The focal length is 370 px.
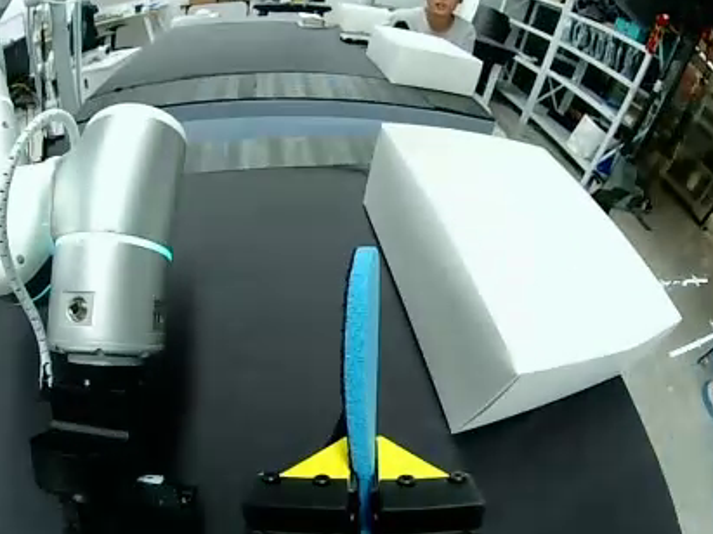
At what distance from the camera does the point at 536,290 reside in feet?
0.97

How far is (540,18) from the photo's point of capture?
3207mm

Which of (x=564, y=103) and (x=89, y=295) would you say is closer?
(x=89, y=295)

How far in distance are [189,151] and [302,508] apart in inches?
27.65

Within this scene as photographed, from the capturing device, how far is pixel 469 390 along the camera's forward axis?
0.30 m

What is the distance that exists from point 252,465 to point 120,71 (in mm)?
1431

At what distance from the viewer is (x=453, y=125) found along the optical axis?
1.04 m

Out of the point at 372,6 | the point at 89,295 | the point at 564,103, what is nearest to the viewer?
the point at 89,295

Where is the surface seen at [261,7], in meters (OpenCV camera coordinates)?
(-0.860, -2.365, 2.603)

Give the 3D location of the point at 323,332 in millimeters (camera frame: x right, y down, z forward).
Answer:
(-37, 72, 400)

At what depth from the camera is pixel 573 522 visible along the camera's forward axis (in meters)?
0.27

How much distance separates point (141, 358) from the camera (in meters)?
0.22

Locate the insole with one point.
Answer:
[361,347]

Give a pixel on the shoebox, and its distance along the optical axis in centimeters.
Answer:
(514,278), 30.1 centimeters

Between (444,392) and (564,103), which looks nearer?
(444,392)

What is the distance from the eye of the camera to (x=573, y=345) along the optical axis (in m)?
0.26

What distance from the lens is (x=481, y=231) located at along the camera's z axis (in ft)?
1.12

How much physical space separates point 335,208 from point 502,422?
37.9 cm

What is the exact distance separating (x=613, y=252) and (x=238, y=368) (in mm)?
458
